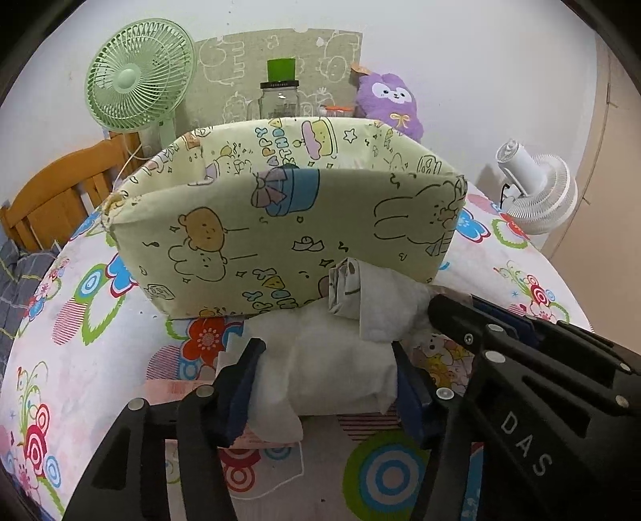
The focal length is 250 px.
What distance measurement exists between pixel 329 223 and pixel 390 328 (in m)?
0.054

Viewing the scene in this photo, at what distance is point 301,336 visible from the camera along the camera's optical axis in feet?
0.336

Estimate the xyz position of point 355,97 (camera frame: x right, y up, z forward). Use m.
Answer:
(0.078, 0.437, 0.468)

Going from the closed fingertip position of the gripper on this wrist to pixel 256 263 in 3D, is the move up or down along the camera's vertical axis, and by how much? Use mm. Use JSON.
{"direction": "up", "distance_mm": 43}

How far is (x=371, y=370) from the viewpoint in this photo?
93 millimetres

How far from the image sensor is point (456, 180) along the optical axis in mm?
105

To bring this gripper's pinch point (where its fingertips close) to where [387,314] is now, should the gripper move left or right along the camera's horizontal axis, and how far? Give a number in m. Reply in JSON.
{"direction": "right", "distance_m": 0.028}

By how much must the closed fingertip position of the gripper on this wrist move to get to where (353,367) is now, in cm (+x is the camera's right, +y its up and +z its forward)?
(1.2, 0.0, -3.7)

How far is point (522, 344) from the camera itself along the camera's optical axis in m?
0.064

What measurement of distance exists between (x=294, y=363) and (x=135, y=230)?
9.5 centimetres

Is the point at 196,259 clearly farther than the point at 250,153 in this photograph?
No

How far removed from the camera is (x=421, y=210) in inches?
4.43

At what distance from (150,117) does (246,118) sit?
25.4 cm

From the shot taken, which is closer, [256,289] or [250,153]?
[256,289]

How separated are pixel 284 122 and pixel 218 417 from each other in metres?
0.233

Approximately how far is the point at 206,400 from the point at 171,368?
3.65 inches

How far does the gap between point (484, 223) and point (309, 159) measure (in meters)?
0.235

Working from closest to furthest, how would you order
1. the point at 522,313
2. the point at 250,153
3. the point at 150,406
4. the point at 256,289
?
the point at 150,406, the point at 256,289, the point at 522,313, the point at 250,153

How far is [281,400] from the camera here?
85mm

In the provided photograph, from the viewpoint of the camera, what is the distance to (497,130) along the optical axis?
1.725ft

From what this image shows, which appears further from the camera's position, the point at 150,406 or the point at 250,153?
the point at 250,153

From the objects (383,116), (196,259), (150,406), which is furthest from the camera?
(383,116)

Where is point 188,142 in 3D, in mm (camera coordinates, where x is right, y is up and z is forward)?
(-124, 127, 176)

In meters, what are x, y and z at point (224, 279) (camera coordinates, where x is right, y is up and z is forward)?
(-0.052, 0.001, 0.124)

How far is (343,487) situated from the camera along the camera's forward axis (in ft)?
0.299

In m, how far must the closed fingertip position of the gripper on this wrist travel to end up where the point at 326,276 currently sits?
0.038

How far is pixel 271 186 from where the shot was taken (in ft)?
0.306
